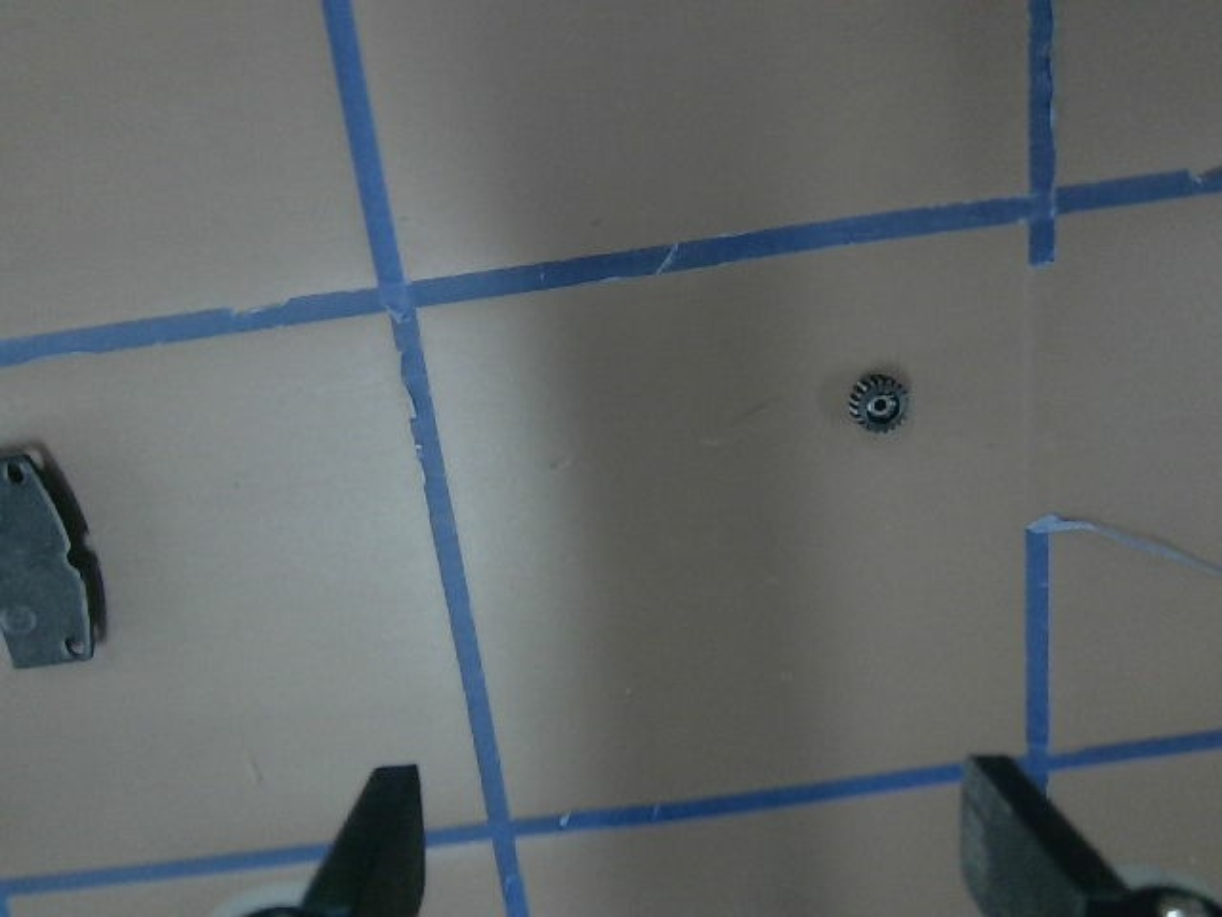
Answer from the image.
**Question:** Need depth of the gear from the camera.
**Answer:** about 0.346 meters

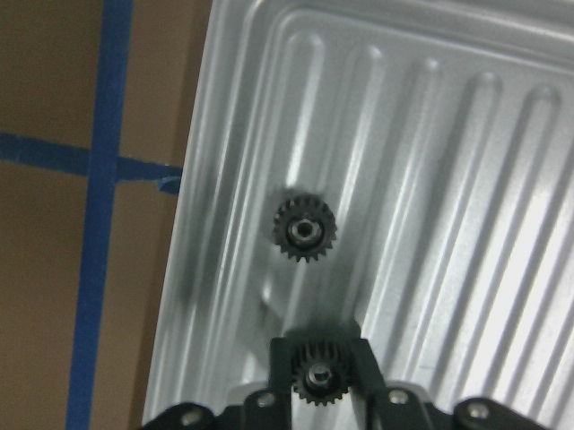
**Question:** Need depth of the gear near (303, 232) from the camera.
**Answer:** about 0.139 meters

